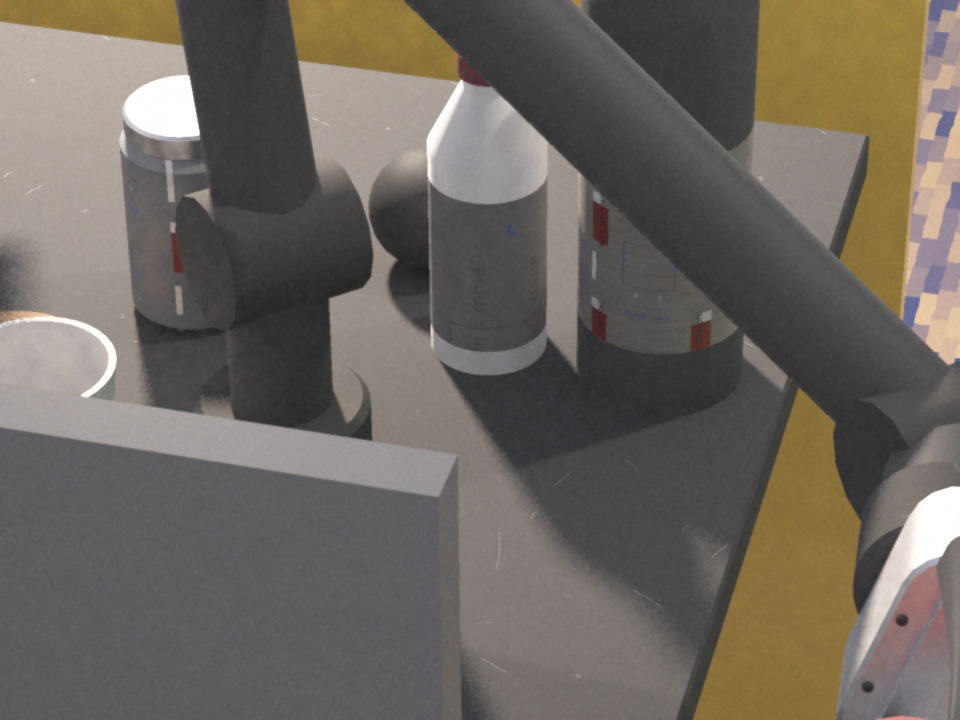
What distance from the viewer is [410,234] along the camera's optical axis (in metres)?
1.757

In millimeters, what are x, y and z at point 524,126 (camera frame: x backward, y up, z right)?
(-1647, 119, 23)

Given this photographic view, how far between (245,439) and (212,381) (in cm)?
74.1

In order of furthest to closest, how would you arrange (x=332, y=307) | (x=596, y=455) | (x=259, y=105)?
(x=332, y=307), (x=596, y=455), (x=259, y=105)

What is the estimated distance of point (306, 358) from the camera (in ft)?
5.250

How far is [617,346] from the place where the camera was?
1.666 meters

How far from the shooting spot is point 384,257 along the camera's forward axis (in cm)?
180.6

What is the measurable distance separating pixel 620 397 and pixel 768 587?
66.7 centimetres

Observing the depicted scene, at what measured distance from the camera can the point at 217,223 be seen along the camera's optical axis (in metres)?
1.544

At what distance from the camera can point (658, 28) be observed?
1549 mm

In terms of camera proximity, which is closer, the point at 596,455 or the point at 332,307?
the point at 596,455

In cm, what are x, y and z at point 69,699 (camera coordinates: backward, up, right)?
(-97.5, -10.2, -12.4)

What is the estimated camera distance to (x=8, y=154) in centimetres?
189.8

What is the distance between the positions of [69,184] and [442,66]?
35.6 cm

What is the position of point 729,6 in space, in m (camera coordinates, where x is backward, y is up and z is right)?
(-1.555, 0.170, 0.120)

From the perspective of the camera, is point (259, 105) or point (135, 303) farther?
point (135, 303)

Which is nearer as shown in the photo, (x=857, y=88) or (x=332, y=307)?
(x=332, y=307)

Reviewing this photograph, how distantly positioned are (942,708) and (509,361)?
1.607ft

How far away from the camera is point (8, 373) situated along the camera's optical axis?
1569 mm

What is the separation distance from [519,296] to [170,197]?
0.190 meters

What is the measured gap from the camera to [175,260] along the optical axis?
1.715 metres

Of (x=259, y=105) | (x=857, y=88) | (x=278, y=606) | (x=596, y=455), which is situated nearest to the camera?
(x=278, y=606)

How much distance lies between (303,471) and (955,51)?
2.998 metres
